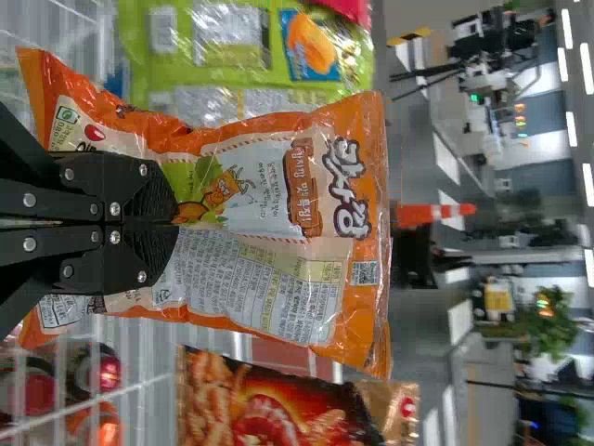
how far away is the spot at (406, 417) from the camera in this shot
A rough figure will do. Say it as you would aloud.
Two hundred seventy millimetres
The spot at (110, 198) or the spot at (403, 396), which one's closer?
The spot at (110, 198)
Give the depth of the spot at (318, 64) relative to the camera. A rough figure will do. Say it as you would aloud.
Three hundred twenty-two millimetres
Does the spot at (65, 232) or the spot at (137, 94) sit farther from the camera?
The spot at (137, 94)
